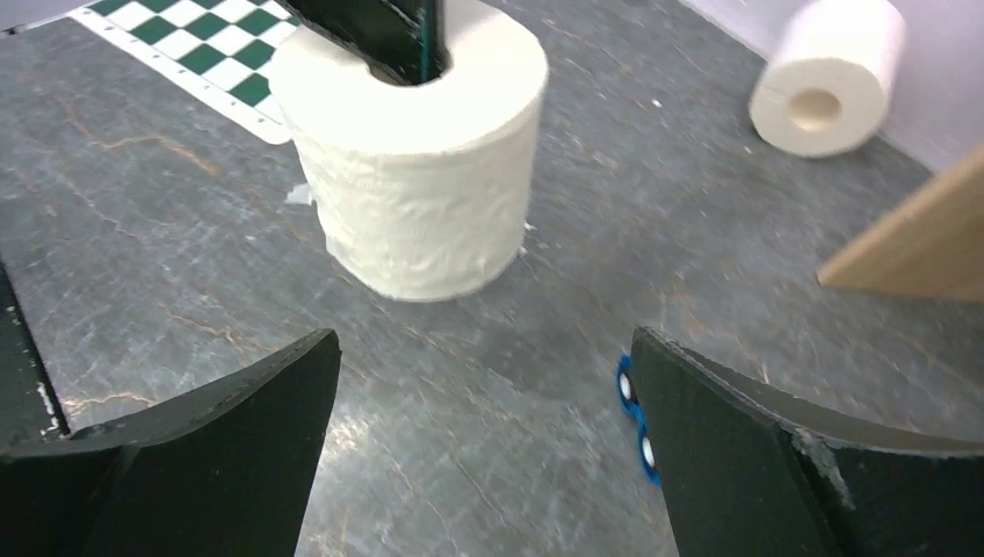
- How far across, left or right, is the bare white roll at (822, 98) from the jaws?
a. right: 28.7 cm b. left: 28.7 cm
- a
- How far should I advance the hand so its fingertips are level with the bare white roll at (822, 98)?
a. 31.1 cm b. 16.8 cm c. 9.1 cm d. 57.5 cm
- a
